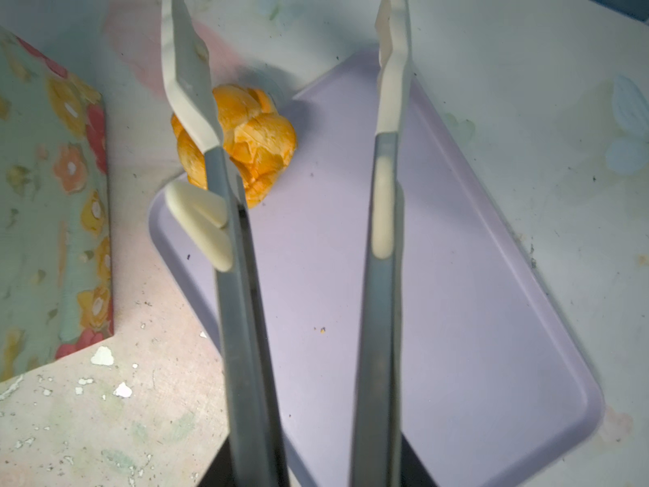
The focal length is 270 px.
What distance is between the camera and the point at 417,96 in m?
0.260

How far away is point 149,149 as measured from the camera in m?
0.249

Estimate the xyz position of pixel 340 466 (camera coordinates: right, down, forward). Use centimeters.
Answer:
(1.5, 19.4, 24.8)

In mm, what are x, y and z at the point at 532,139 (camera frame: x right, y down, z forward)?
(191, -89, 269)

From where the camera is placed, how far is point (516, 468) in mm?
257

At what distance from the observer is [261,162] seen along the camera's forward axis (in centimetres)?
21.0

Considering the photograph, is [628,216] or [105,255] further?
[628,216]

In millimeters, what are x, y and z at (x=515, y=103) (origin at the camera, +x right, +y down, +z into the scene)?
(175, -121, 269)

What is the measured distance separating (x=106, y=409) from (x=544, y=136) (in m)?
0.474

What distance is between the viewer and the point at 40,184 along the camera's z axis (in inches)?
6.71

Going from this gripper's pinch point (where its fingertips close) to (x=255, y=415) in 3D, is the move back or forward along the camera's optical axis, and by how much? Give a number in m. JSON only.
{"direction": "back", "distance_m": 0.035}

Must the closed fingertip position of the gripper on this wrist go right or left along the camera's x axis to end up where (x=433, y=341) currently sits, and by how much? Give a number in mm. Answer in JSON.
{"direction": "right", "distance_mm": 106}

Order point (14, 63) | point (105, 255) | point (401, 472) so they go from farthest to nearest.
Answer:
point (105, 255) → point (14, 63) → point (401, 472)

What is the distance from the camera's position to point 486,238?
26.1 cm

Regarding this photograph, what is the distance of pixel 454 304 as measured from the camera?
258mm

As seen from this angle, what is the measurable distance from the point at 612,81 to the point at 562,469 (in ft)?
1.127

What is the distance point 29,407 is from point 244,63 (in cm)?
36.4

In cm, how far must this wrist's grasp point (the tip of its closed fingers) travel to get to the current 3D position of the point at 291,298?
16.0

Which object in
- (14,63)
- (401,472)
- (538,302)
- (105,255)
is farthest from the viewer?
(538,302)

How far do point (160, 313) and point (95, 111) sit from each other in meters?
0.175

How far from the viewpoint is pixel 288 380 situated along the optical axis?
24.8 centimetres

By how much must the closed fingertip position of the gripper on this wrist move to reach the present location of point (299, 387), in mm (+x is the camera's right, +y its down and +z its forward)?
(-18, 71, 156)

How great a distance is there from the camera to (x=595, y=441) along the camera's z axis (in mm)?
265

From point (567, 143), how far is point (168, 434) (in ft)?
1.482

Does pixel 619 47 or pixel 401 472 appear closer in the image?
pixel 401 472

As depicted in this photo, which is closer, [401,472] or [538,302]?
[401,472]

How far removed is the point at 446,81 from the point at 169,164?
0.266 metres
